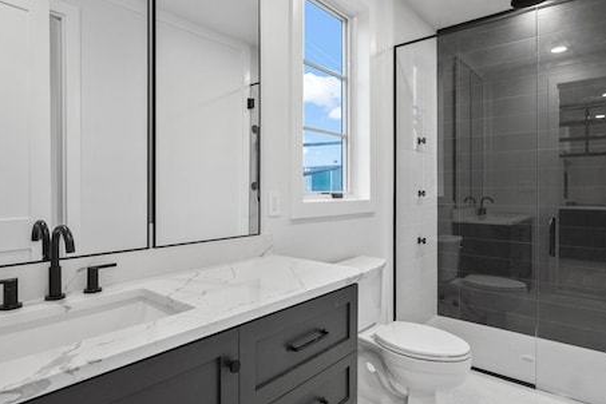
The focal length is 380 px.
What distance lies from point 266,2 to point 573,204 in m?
2.15

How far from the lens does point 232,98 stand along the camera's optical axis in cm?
163

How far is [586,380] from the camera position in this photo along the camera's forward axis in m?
2.17

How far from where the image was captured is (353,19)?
2.49 metres

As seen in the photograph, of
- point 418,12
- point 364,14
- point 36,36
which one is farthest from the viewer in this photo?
point 418,12

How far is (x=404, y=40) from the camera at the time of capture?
9.22 ft

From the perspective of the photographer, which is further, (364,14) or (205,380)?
(364,14)

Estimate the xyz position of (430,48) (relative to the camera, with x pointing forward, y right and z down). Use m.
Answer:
(2.81, 0.96, -1.16)

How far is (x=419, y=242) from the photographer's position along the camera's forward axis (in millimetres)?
2833

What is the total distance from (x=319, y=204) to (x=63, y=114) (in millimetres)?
1210

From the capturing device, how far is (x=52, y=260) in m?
1.08

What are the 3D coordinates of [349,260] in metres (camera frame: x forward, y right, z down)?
(2.27, 0.28, 0.34)

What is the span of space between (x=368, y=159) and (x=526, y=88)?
1.17 metres

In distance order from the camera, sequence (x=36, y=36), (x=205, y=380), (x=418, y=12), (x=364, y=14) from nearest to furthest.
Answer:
(x=205, y=380), (x=36, y=36), (x=364, y=14), (x=418, y=12)

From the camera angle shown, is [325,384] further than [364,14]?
No

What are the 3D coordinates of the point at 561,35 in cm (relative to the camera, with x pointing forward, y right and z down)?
(227, 159, -103)

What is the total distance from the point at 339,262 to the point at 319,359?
981 millimetres

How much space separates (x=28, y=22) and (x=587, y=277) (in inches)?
117

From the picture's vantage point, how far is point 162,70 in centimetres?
141

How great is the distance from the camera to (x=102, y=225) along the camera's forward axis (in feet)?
4.16

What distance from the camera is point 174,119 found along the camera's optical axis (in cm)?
145

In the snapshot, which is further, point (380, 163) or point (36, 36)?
point (380, 163)

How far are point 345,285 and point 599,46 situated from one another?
2.21m
